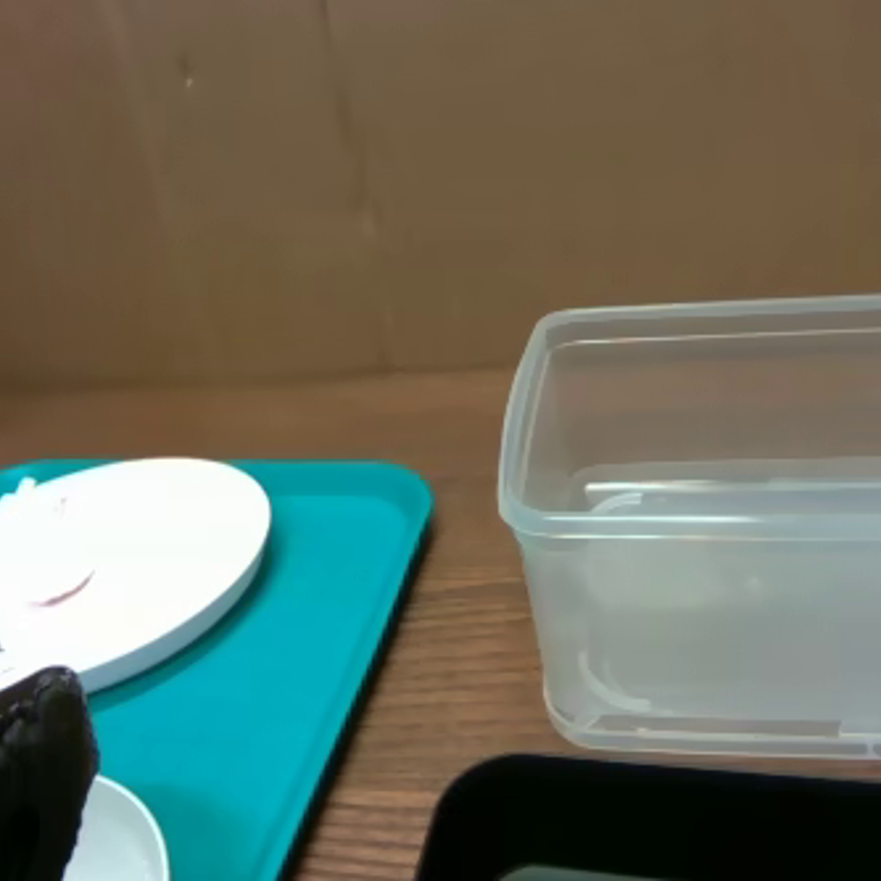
### The white plate at pixel (162, 523), left of the hand or right of it?
left

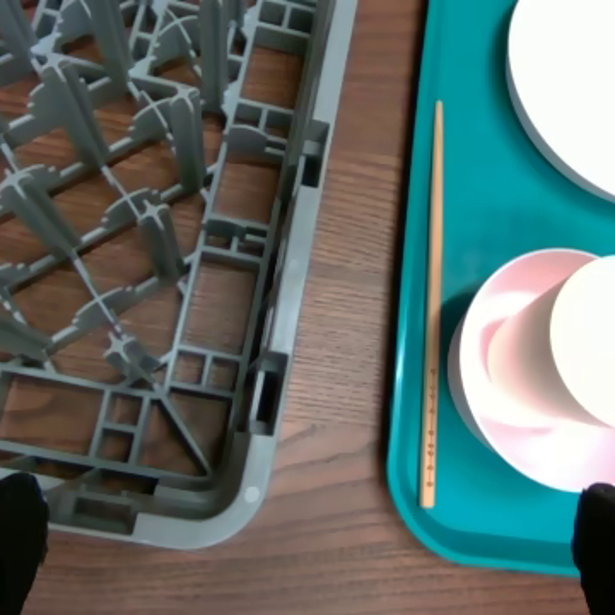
### The white cup, left of the hand or right of it?
right

